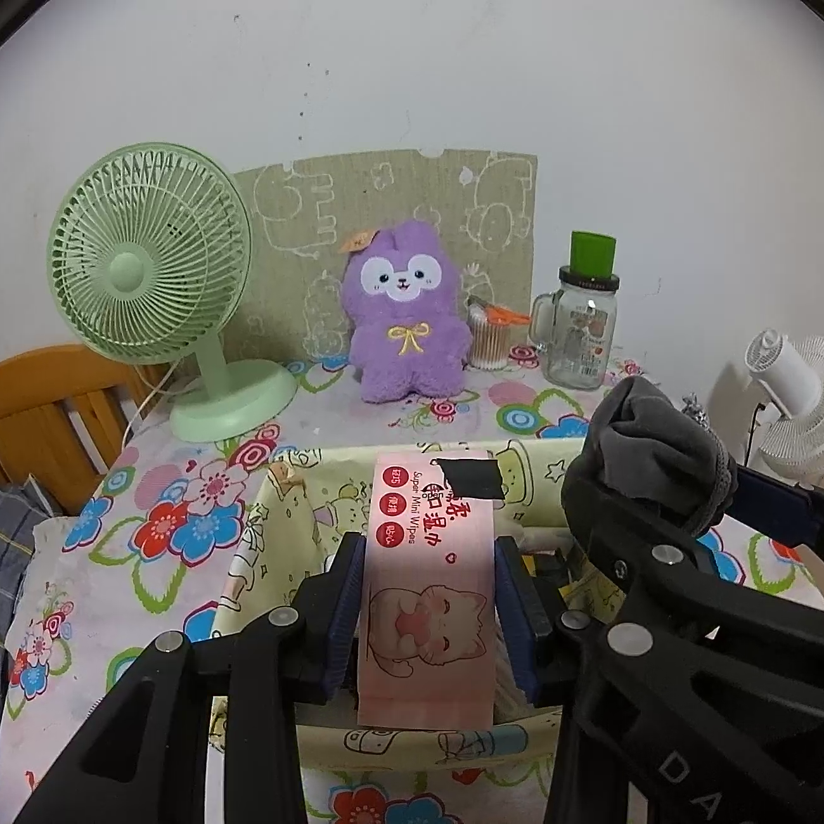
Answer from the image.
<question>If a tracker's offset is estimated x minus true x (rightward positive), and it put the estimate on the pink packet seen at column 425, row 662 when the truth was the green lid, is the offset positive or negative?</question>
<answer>negative</answer>
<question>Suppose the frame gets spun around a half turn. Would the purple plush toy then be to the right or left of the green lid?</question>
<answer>right</answer>
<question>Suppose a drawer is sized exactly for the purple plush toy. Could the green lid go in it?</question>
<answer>yes</answer>
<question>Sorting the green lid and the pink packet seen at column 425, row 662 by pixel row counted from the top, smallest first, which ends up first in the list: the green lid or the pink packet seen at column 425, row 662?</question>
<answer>the green lid</answer>
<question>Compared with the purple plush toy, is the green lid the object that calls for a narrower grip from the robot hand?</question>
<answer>yes</answer>
